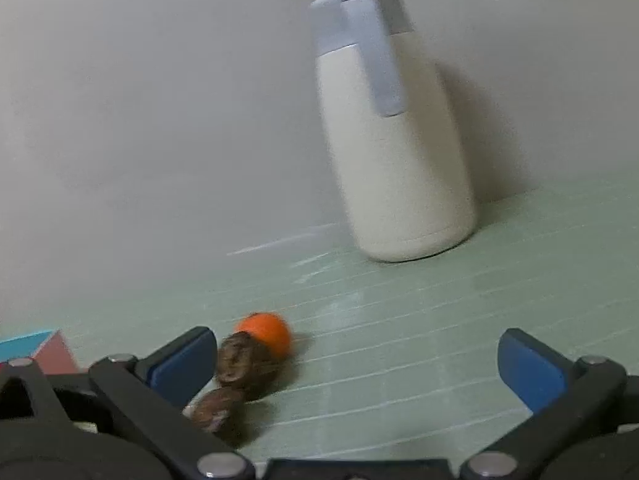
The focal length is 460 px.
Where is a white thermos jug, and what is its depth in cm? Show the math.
Location: (402, 151)
Edges: (324, 136), (448, 101)
Span in the image = sqrt((448 - 324)^2 + (136 - 101)^2) = 129 px
Actual span ≈ 12.1 cm
Depth = focal length * actual span / span in the image = 460 * 12.1 / 129 = 43.1 cm
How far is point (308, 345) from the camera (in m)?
0.33
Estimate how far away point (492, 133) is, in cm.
51.8
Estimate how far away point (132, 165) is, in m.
0.55
